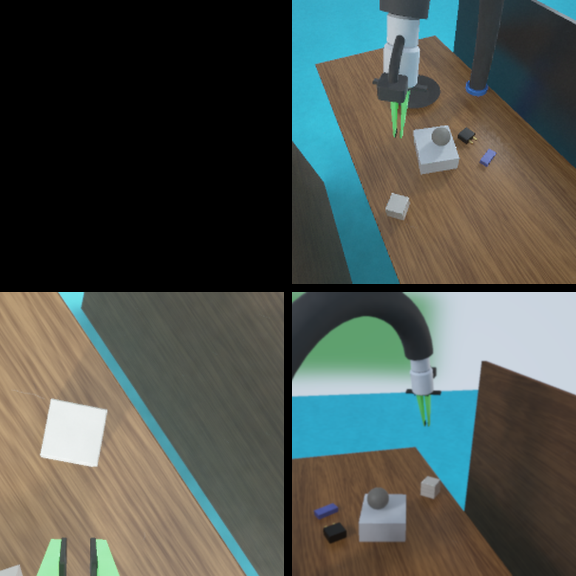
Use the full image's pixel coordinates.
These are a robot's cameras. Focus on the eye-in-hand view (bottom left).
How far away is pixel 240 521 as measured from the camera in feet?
3.967

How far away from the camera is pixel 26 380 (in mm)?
369

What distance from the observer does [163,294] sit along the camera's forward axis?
2.679 feet

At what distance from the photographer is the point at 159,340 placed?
37.64 inches

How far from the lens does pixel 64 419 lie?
0.327m

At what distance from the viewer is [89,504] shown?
14.63 inches

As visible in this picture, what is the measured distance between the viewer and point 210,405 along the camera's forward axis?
3.059 feet

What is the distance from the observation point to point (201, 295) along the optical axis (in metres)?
0.714
